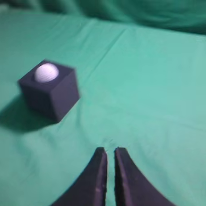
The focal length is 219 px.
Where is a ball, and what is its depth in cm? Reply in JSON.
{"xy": [46, 72], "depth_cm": 40.8}
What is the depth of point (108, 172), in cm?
35.9
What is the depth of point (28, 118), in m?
0.46
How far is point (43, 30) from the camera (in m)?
0.74
